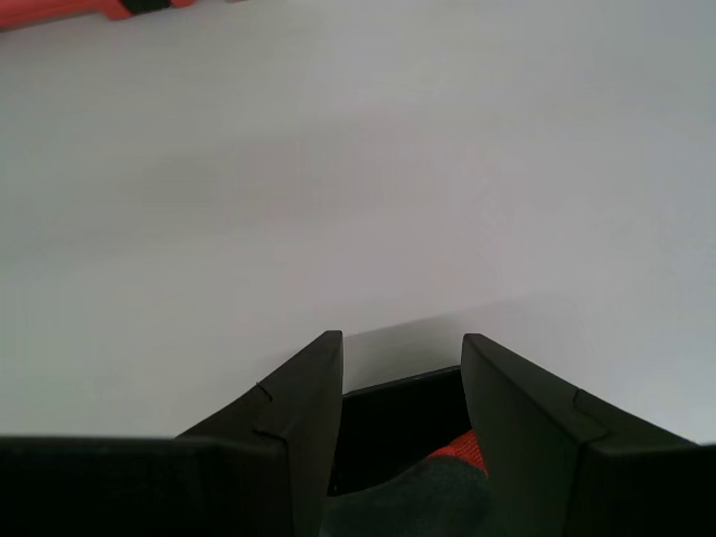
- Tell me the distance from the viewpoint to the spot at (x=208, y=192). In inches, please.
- About 12.6 in
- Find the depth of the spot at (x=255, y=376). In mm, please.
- About 312 mm
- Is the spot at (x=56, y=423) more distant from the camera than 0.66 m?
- No
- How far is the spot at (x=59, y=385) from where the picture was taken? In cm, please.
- About 31.5 cm
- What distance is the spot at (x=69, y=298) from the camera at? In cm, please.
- About 31.9 cm
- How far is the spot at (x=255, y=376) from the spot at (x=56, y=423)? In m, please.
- About 0.155 m
